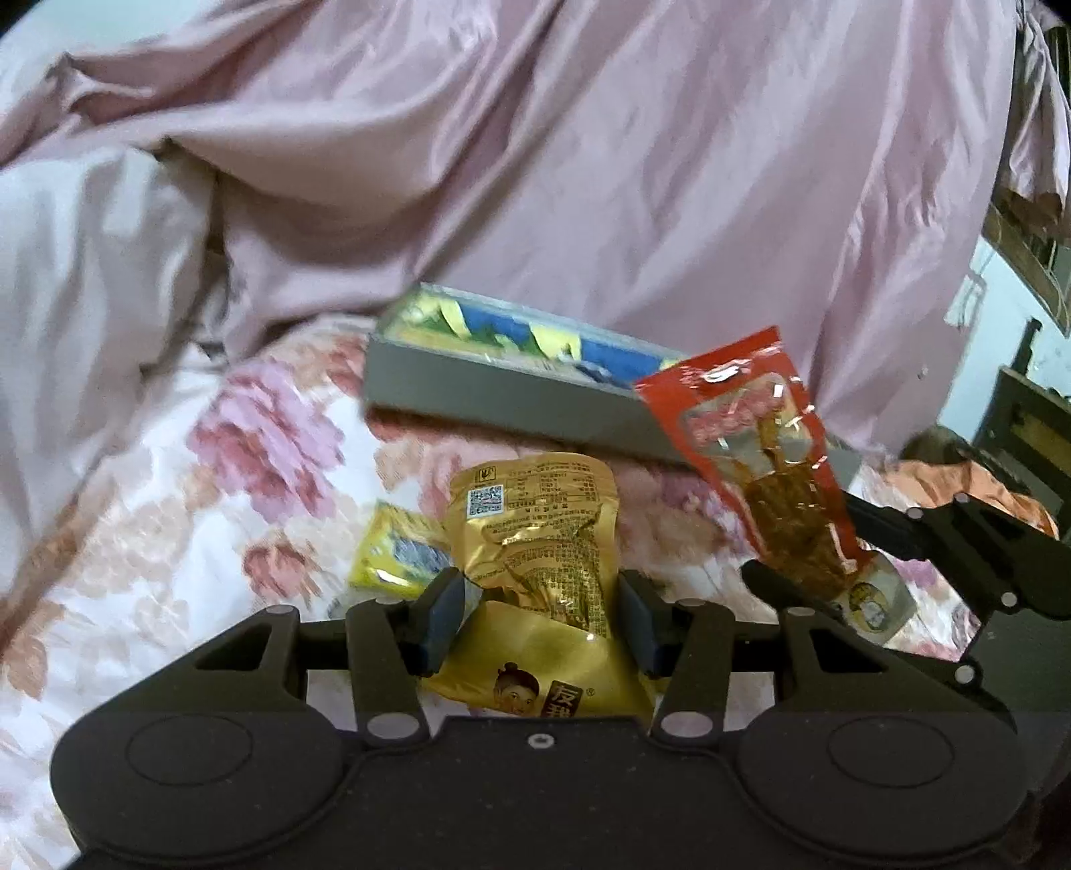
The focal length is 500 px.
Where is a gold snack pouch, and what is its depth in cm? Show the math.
Pixel: (529, 527)
Edge pixels: (446, 528), (615, 548)
Span in the image = √((615 - 446)² + (548 - 528)²) = 170 px
True span ≈ 5.4 cm
Depth = focal length × true span / span in the image = 500 × 5.4 / 170 = 15.9 cm
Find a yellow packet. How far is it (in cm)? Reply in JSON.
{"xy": [403, 551], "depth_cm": 24.4}
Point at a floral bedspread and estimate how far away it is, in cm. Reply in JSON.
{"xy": [239, 502], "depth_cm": 23.2}
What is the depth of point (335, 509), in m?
0.268
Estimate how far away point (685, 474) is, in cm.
31.0
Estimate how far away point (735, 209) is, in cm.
50.1
